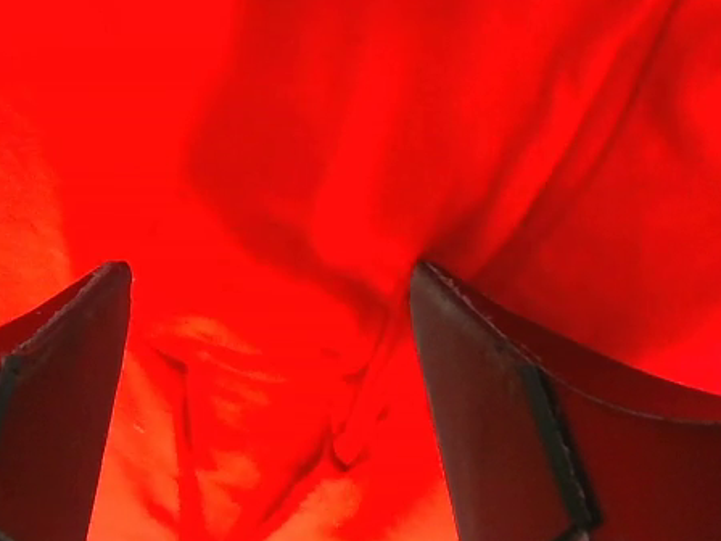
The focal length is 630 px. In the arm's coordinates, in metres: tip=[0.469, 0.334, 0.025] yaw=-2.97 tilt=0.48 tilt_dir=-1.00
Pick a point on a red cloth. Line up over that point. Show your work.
Red cloth: at (271, 55)
Where the gripper would land: (269, 272)
Error right in the image ~ 0.001 m
Error up in the image ~ 0.052 m
Image right, in the arm's axes = (cos(yaw), sin(yaw)) = (cos(-2.97), sin(-2.97)) = (-0.985, -0.171)
Image up, in the arm's axes = (-sin(yaw), cos(yaw)) = (0.171, -0.985)
Move = error right * image right + error up * image up = 0.001 * (-0.985, -0.171) + 0.052 * (0.171, -0.985) = (0.008, -0.051) m
Goal = tip + move = (0.469, 0.334) + (0.008, -0.051) = (0.477, 0.283) m
Length of the move = sqrt(0.008**2 + (-0.051)**2) = 0.052 m
Lined up before the move (within 0.02 m)? 0.052 >= 0.02, so no
